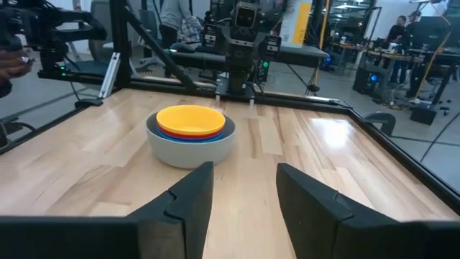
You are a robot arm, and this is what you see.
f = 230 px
> From the tips of the fingers, how far forward along the approach axis is the yellow bowl at (185, 119)? Roughly is fine.
The forward offset of the yellow bowl at (185, 119) from the gripper's fingertips along the gripper's axis is 32 cm.
> distance gripper fingertips→the grey bowl at (184, 155)? Roughly is fine.
From the fingertips, the distance to the grey bowl at (184, 155) comes to 26 cm.
> So is the blue bowl at (167, 137) left of the fingers, or right of them?
Relative to the end effector, the blue bowl at (167, 137) falls on the left.
> The yellow bowl at (185, 119), left or right of the fingertips, and how much? Roughly is fine.
The TCP must translate sideways to align with the yellow bowl at (185, 119), by 9 cm to the left.
> How far ahead, along the approach direction, is the blue bowl at (167, 137) from the gripper fingers? Roughly is fine.
Depth-wise, along the approach, the blue bowl at (167, 137) lies in front of the fingers by 24 cm.
